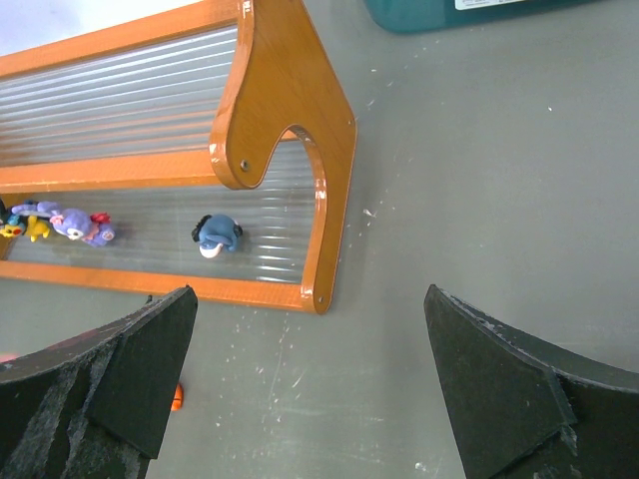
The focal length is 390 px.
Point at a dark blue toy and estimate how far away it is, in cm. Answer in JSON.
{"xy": [218, 234], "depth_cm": 34.1}
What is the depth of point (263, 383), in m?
0.324
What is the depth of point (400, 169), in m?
0.349
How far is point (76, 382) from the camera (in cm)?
7.5
